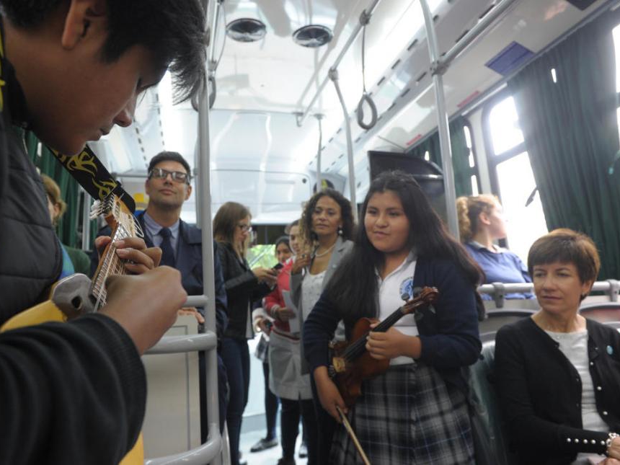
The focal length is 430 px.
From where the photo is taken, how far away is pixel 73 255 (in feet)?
8.00

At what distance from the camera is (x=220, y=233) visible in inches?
114

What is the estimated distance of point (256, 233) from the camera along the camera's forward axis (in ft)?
21.7

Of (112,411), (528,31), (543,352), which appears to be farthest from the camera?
(528,31)

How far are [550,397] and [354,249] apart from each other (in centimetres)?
92

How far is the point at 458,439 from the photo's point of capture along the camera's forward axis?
146 cm

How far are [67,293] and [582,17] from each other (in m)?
4.18

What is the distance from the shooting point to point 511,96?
438 cm

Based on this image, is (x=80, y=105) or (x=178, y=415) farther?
(x=178, y=415)

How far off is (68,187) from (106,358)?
5.13 m

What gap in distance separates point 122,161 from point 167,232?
145 inches

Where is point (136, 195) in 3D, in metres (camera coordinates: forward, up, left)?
(4.86, 0.43, 2.00)

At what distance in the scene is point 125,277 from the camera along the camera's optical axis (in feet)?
1.70

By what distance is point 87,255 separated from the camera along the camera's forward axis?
2.73m

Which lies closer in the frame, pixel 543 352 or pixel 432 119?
pixel 543 352

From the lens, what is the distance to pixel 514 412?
160 cm

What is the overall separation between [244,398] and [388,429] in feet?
4.95

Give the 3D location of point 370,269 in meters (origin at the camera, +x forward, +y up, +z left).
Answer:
(1.79, -0.15, -0.25)

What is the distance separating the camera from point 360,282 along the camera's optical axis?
1743mm

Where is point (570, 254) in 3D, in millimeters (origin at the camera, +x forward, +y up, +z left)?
(1841, -95, -1100)

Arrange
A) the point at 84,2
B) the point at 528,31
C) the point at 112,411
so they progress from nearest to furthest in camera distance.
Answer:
the point at 112,411, the point at 84,2, the point at 528,31

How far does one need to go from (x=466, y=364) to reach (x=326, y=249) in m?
1.39

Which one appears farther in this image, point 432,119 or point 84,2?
point 432,119
